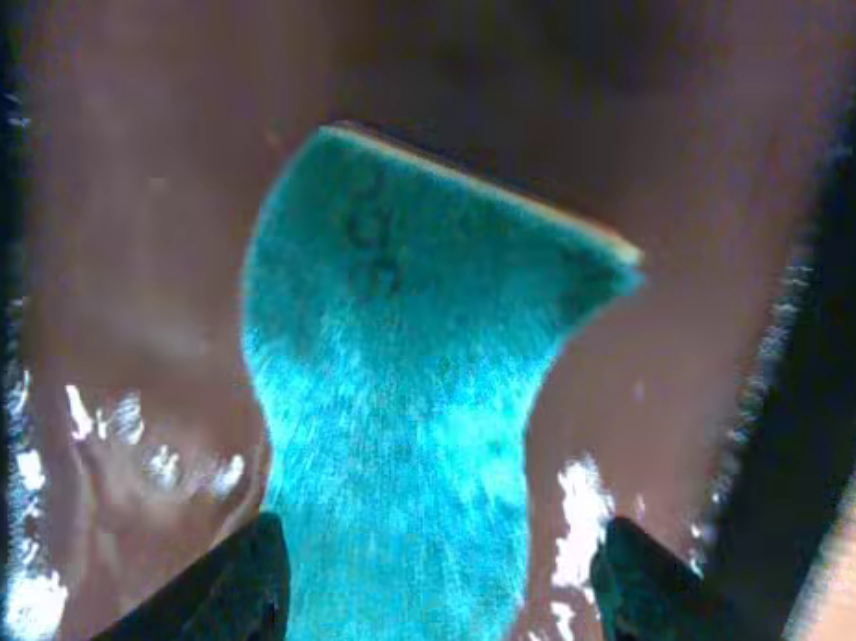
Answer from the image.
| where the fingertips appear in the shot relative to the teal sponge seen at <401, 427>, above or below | Below. |
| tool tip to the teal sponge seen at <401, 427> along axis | 0.04 m. |
